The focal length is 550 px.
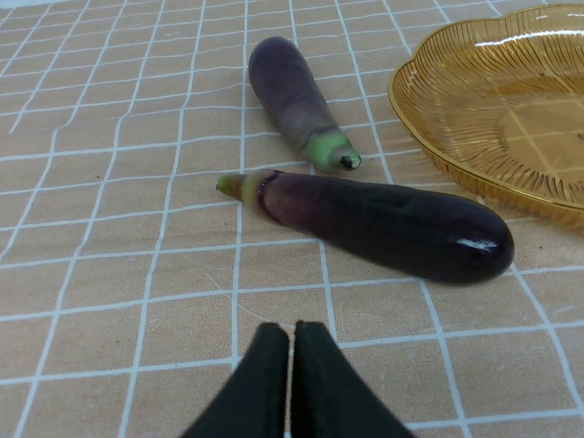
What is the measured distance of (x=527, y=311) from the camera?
0.265 metres

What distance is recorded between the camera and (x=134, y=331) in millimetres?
275

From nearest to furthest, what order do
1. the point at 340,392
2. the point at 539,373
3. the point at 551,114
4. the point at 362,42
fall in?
the point at 340,392
the point at 539,373
the point at 551,114
the point at 362,42

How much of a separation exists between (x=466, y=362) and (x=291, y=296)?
0.089 metres

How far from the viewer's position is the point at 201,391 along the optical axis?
0.810ft

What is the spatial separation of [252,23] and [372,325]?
0.387m

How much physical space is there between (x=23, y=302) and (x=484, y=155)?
0.289 meters

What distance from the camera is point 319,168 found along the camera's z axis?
339 mm

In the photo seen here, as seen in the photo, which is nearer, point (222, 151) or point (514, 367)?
point (514, 367)

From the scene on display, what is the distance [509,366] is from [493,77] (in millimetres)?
247

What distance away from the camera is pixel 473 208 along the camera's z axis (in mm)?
265

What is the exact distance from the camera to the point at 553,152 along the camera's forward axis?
0.356 meters

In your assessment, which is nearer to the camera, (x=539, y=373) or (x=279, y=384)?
(x=279, y=384)

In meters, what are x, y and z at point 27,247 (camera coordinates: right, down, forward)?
(-0.160, 0.017, 0.329)

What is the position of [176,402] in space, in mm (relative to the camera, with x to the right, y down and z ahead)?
(-52, 82, 244)

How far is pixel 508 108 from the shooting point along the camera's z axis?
0.395m

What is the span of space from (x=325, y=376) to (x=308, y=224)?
21.6 cm

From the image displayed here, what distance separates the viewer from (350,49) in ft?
1.617

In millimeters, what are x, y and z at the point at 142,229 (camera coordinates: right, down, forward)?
(-91, 7, 333)

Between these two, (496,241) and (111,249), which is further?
(111,249)

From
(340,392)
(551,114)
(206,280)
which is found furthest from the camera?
(551,114)

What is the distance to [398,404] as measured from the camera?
23.8 cm
